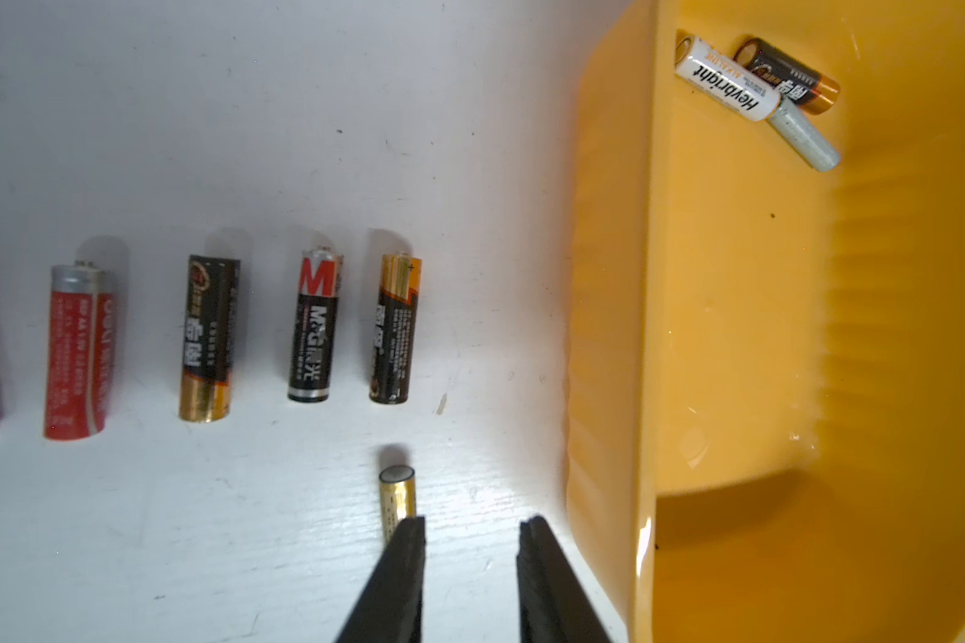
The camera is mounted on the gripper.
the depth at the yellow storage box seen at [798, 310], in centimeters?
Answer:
20.3
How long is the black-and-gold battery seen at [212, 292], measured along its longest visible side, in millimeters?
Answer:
48
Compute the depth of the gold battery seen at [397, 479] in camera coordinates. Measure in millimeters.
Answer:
148
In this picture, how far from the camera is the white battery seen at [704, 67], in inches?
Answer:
6.6
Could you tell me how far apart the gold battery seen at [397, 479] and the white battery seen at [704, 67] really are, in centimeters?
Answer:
19.3
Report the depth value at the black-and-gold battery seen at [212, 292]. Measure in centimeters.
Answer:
12.7
